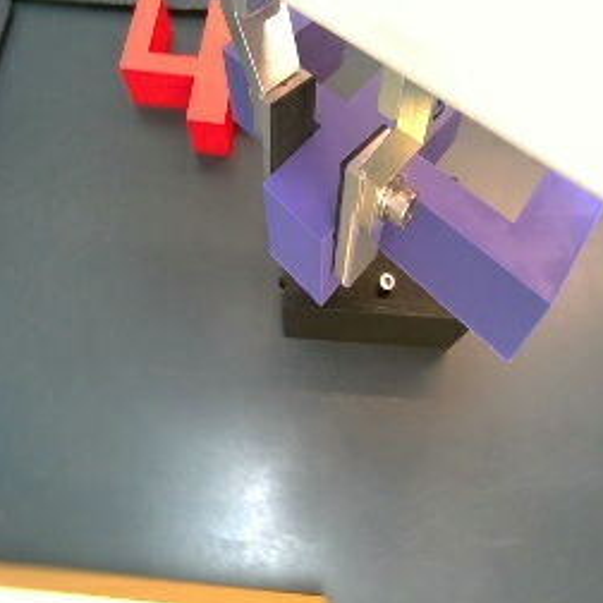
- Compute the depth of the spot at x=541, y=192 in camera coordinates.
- 14cm
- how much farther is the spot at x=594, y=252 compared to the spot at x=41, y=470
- 5cm
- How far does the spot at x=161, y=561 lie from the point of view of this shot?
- 23cm
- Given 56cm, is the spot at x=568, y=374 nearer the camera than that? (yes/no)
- Yes
